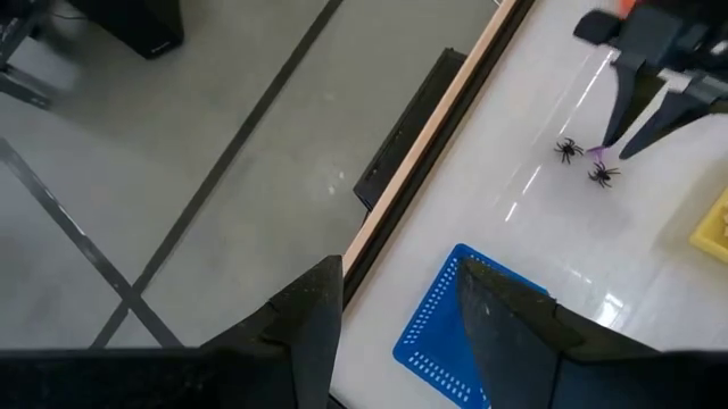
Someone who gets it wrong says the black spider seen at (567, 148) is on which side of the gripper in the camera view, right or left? left
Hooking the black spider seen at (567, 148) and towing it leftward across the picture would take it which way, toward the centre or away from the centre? toward the centre
